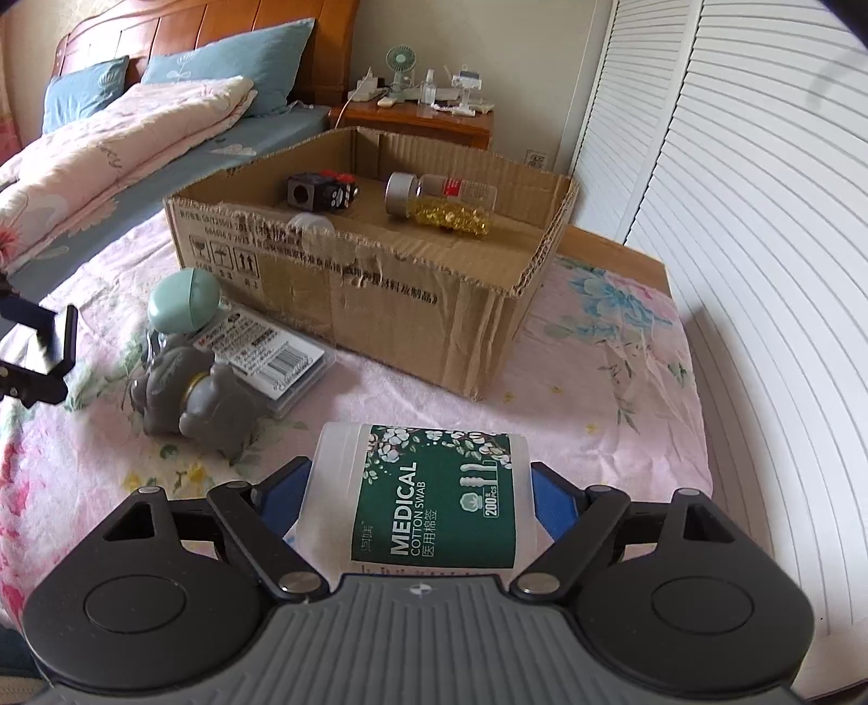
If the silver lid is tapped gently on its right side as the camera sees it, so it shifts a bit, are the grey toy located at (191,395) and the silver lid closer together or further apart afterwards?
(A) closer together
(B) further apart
A
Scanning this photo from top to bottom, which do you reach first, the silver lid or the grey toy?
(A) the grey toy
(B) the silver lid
B
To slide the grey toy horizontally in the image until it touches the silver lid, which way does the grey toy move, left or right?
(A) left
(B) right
B
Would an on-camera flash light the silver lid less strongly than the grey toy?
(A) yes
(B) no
A
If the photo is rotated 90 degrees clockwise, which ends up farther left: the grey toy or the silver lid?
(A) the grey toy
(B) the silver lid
A
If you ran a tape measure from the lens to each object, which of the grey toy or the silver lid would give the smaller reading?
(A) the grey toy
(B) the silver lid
A
